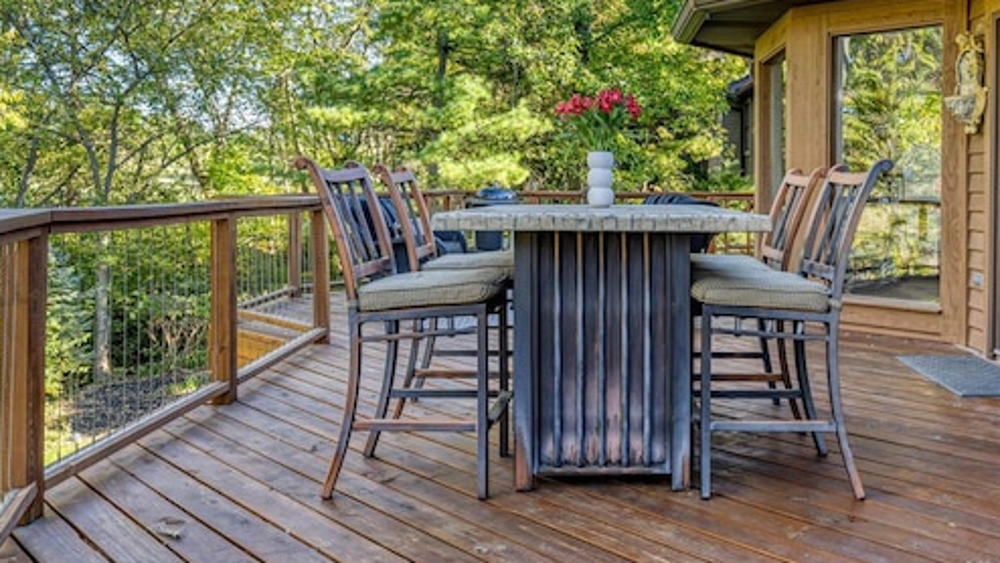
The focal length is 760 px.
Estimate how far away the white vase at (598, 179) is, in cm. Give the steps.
Edges: (600, 151), (600, 207)
Physical size ~ 19.9 cm
Size in the image = 207 - 151 = 56 px
Depth = focal length * physical size / size in the image = 760 * 19.9 / 56 = 270.1 cm
